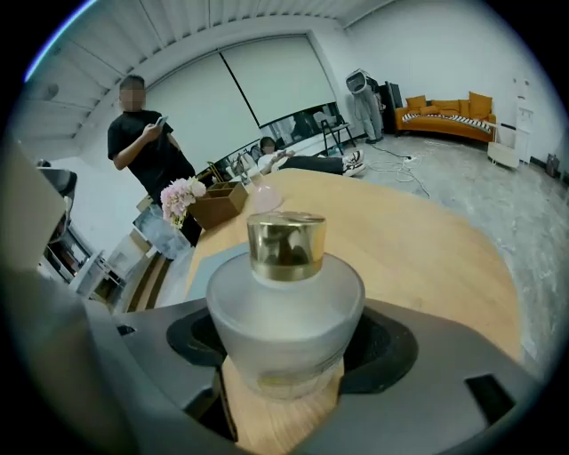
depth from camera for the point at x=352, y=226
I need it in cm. roughly 20.6 cm
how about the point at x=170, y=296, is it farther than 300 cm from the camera nope
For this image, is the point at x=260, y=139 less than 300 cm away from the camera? yep
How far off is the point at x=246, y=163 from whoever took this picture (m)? roughly 1.971 m
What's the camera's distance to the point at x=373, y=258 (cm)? roughly 15.1 cm
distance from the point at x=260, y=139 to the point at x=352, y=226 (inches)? roughly 82.2 in
